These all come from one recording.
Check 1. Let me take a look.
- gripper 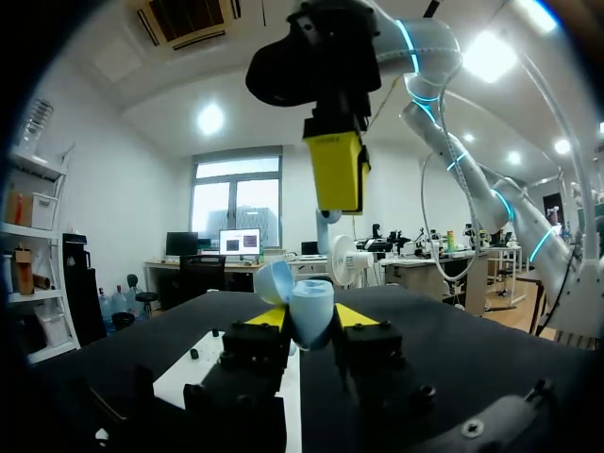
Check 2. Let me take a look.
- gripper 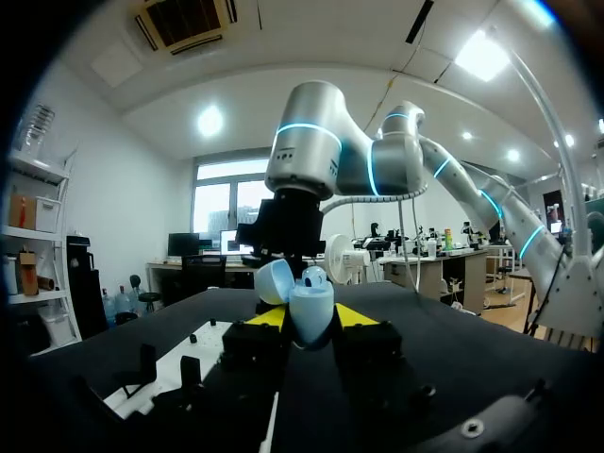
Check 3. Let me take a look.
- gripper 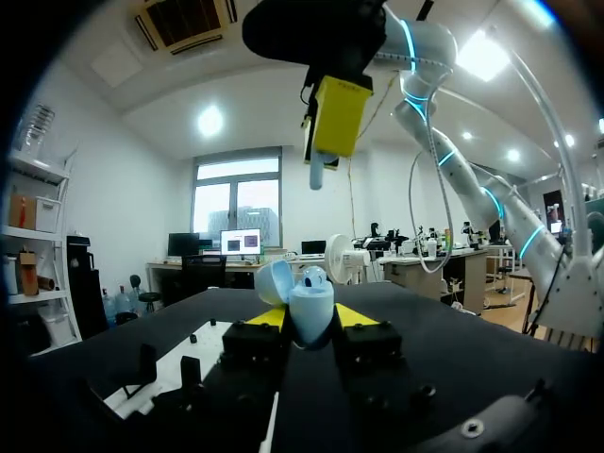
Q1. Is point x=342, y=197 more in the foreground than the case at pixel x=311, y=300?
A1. no

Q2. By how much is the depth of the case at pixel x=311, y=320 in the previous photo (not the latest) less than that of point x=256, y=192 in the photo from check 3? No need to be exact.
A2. 2.9 m

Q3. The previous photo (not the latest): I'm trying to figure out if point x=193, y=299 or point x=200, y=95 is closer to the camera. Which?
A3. point x=193, y=299

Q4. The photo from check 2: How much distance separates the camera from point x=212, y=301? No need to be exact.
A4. 0.5 m

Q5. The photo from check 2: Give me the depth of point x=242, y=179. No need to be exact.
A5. 3.0 m

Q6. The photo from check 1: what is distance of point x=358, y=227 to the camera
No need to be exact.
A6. 2.8 m

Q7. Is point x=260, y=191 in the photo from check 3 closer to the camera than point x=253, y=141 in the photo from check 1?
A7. no

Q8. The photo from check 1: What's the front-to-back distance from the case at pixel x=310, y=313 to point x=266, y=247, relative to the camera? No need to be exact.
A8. 2.7 m

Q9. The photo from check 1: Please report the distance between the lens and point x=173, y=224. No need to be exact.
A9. 2.6 m

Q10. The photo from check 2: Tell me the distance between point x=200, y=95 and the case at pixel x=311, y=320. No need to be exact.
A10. 2.3 m

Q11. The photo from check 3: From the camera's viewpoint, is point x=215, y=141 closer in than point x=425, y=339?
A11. no

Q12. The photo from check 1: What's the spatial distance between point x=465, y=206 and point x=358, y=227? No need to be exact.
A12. 2.2 m

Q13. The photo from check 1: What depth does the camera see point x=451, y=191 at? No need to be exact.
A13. 2.8 m

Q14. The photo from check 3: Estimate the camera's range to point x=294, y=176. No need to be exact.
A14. 2.9 m

